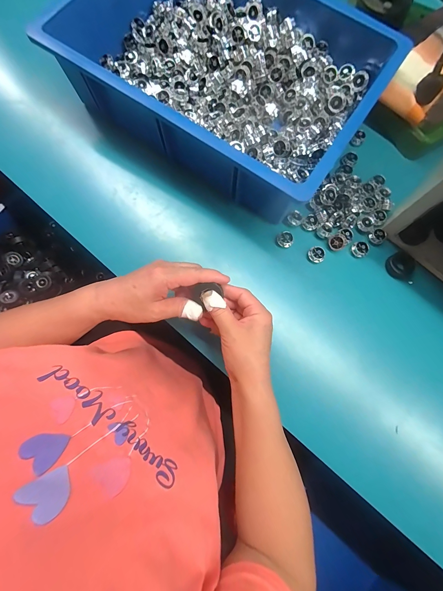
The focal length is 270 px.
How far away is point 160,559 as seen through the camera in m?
0.189

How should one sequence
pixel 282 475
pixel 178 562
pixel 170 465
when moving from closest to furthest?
1. pixel 178 562
2. pixel 170 465
3. pixel 282 475

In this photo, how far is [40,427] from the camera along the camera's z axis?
0.659 ft

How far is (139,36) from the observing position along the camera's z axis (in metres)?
0.457

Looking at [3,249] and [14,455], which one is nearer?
[14,455]

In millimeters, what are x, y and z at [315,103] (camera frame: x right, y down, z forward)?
(156, -318, 441)

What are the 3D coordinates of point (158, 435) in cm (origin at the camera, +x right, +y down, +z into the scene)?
(-6.4, 14.1, 26.9)

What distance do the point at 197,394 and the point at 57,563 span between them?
27.4cm

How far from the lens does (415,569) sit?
0.490 metres

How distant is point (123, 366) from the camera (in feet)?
1.046

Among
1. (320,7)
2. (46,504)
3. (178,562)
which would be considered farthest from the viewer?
(320,7)

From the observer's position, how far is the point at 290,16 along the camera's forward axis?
0.431 m

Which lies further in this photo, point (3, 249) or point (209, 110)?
point (3, 249)

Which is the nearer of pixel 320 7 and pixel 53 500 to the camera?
pixel 53 500

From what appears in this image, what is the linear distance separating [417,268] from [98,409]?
48.3cm

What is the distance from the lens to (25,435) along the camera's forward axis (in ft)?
0.629

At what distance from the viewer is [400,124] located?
0.465 meters

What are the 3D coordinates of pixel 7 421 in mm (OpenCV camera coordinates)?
(-156, 92, 194)

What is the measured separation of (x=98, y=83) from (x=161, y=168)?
13.0 cm

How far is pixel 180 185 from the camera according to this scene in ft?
1.397

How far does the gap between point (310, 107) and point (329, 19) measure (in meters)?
0.133

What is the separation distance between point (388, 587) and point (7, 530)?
0.813 meters

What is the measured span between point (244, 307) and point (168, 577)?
0.240 m
